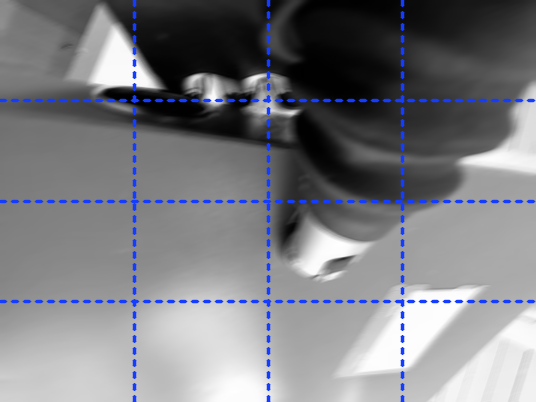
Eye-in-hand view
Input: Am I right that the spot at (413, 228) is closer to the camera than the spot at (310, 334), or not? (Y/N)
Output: Y
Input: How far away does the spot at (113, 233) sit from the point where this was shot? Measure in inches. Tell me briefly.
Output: Somewhere near 3.5 inches.
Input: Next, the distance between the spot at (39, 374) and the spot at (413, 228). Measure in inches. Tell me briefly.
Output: The distance is about 6.9 inches.
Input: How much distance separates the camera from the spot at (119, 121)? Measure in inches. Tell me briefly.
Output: About 2.8 inches from the camera.
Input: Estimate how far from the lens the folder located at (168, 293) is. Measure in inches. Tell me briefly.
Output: Roughly 4.3 inches from the viewpoint.
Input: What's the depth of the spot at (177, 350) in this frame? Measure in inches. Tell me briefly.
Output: Its depth is about 5.1 inches.
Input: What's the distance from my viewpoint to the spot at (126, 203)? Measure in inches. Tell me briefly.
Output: I'd say 3.3 inches.
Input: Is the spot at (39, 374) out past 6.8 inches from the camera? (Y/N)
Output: N
